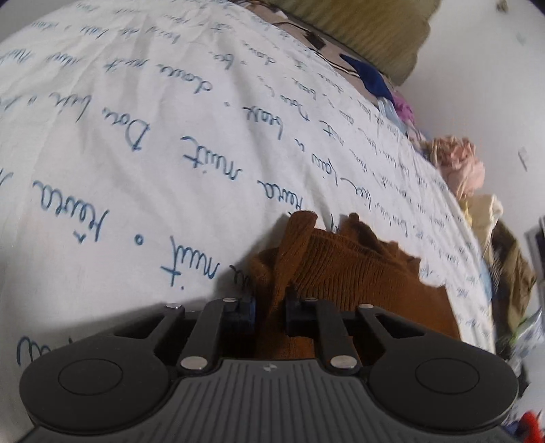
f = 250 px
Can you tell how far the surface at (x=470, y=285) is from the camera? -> around 0.470 m
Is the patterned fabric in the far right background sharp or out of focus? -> Out of focus
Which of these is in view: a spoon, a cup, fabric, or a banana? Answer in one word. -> Fabric
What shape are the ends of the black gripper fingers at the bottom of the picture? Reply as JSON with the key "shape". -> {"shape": "rounded"}
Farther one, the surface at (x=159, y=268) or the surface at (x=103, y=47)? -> the surface at (x=103, y=47)
